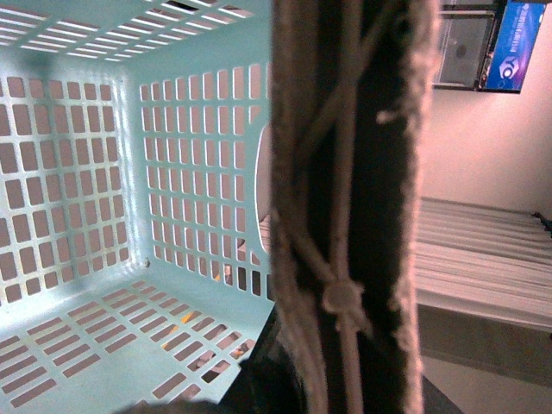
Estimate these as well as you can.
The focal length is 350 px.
Input: Now determine: the spot at pixel (x=72, y=315) or the spot at pixel (x=349, y=355), which is farther from the camera?
Output: spot at pixel (x=72, y=315)
Input: Now determine: the spot at pixel (x=138, y=250) or the spot at pixel (x=34, y=147), which is farther from the camera?
Output: spot at pixel (x=138, y=250)
Input: The spot at pixel (x=172, y=273) is how far from the camera (inches)?
Output: 13.6
Input: Compute the depth of the spot at pixel (x=99, y=273) in camera coordinates. Measure in inches.
Output: 13.0
Input: distance the spot at pixel (x=72, y=315) and the spot at pixel (x=172, y=273)
Measure in inches.
Output: 3.6
